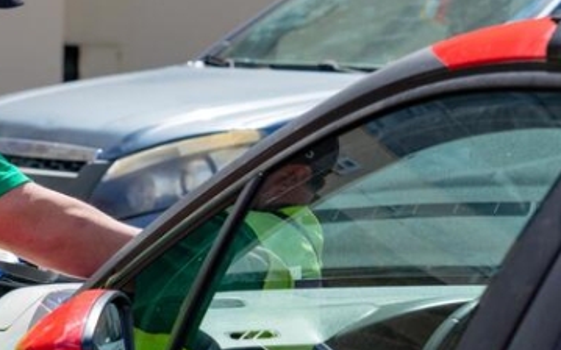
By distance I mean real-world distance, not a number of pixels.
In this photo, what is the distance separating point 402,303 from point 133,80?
4.70m

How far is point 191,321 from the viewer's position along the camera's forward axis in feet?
8.32

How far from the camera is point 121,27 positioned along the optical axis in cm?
1328

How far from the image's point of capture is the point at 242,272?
2.52 m

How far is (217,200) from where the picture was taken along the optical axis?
2561 mm

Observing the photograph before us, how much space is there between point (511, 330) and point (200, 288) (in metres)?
0.67

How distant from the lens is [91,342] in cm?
243

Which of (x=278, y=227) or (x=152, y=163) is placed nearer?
(x=278, y=227)

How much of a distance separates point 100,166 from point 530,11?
1.70m

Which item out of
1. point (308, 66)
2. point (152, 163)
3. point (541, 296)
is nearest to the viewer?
point (541, 296)

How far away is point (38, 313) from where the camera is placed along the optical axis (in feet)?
9.92

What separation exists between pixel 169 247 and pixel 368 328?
0.39 meters

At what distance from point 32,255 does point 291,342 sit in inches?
20.5

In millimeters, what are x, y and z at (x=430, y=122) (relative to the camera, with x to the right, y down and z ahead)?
(185, -65, 2220)

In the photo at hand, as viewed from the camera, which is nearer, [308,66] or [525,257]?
[525,257]

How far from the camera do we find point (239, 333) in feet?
8.34

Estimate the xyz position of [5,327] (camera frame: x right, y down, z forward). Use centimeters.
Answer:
(-48, 27, 311)

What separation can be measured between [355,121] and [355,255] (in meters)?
0.22

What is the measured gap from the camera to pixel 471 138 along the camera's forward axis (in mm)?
2175

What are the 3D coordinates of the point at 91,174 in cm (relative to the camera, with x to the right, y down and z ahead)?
(-63, 0, 588)

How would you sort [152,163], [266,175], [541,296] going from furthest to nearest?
[152,163] > [266,175] > [541,296]

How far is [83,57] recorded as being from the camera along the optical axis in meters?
13.1

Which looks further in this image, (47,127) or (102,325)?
(47,127)
